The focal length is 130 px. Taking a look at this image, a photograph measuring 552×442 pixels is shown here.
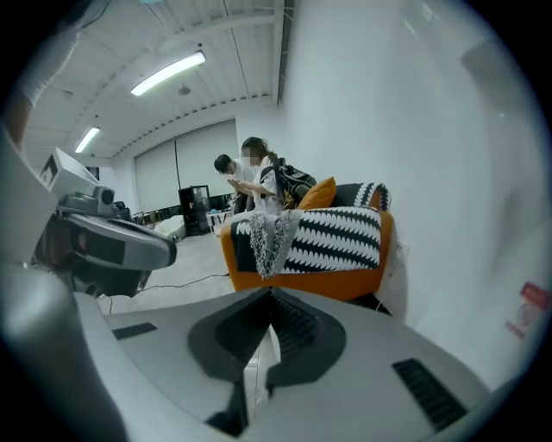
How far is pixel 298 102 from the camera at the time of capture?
1.23 metres

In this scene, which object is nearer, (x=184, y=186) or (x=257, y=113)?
(x=257, y=113)

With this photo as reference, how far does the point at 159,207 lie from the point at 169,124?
2.10 m

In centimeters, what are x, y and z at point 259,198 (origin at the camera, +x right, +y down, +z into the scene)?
(-12.7, -20.7, 108.1)

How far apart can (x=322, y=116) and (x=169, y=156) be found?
11.506 feet

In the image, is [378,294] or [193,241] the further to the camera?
[193,241]

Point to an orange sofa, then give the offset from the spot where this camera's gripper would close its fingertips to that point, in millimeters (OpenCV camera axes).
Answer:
(319, 277), offset (171, 147, 331)

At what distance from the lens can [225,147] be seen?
254.8 centimetres

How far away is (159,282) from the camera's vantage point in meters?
0.93

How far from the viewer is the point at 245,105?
2.25m

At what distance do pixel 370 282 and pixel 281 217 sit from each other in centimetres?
52.0

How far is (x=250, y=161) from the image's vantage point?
3.641 ft

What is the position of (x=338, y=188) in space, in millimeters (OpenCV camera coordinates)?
(387, -205, 723)

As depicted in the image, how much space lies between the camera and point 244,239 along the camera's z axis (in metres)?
0.40

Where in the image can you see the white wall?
(389, 129)

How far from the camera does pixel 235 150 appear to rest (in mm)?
2572

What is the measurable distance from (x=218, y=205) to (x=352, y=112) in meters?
2.92

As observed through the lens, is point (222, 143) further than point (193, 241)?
Yes

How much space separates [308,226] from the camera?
0.39 meters
